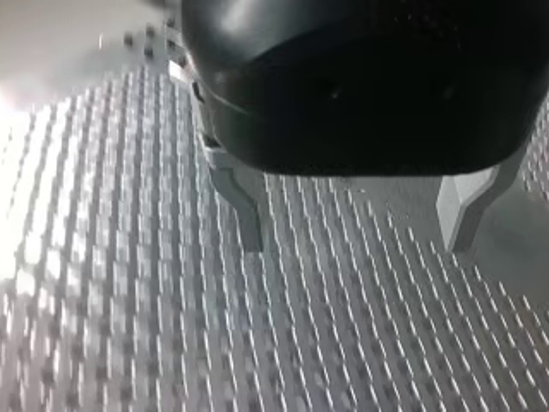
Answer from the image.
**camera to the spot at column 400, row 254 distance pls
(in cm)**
40.1 centimeters.

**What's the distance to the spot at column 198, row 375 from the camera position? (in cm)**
31.1 centimeters.

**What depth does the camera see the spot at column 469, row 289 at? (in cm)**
38.5 centimeters.

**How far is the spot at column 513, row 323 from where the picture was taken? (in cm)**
36.6 centimeters.

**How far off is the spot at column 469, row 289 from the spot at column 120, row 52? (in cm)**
40.7 centimeters.

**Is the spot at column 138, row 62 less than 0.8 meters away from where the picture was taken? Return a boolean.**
True

